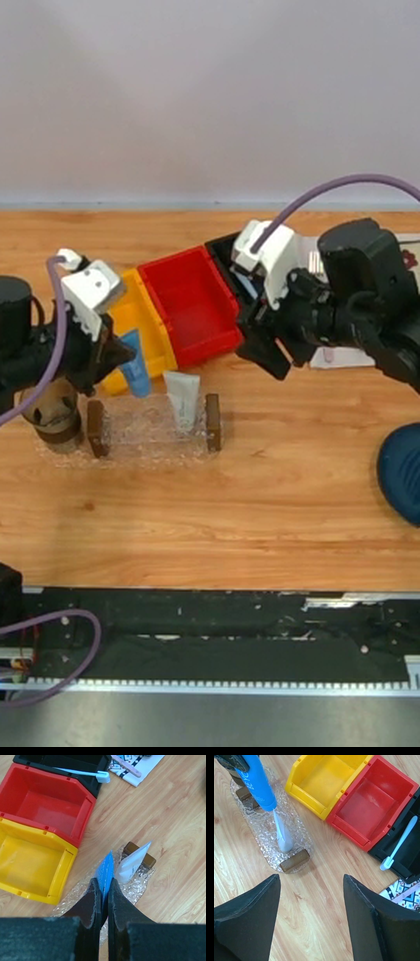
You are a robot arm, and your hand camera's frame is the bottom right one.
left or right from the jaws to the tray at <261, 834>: Left.
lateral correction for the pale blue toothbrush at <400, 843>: Right.
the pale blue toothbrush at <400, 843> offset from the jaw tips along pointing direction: 8.3 inches.
